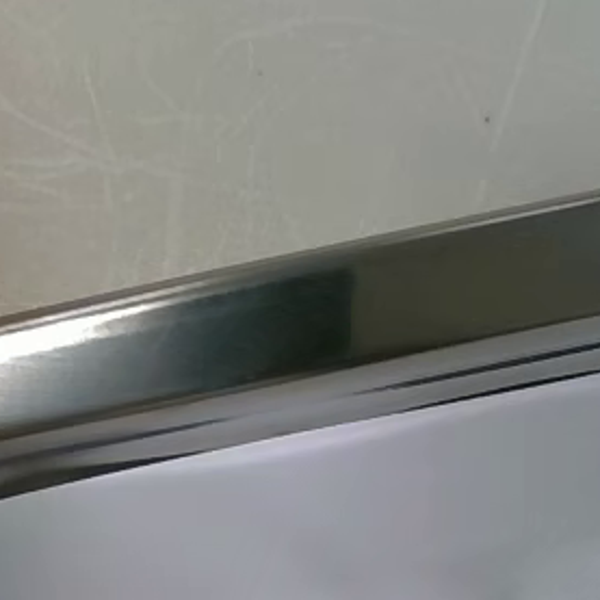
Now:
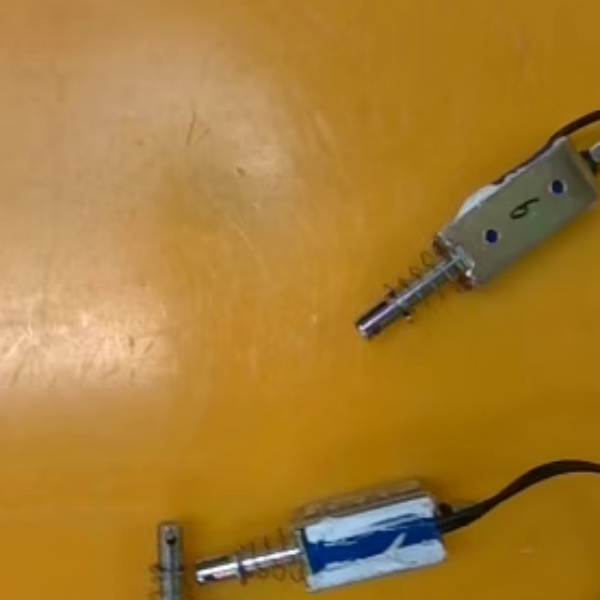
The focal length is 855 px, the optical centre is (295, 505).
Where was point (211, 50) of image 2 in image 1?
out of view
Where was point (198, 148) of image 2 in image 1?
out of view
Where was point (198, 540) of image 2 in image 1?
out of view
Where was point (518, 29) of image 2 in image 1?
out of view
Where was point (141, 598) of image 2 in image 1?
out of view
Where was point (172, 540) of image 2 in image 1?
out of view
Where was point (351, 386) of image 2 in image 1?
out of view
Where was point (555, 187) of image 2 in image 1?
out of view
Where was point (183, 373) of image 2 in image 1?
out of view
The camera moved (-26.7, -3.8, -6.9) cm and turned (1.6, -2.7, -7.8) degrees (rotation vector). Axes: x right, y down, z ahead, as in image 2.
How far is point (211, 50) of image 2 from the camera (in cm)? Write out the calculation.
Match in image 1: out of view, so can't triangulate
Depth ≈ 16.9 cm
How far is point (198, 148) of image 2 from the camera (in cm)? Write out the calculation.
Match in image 1: out of view, so can't triangulate
Depth ≈ 17.3 cm
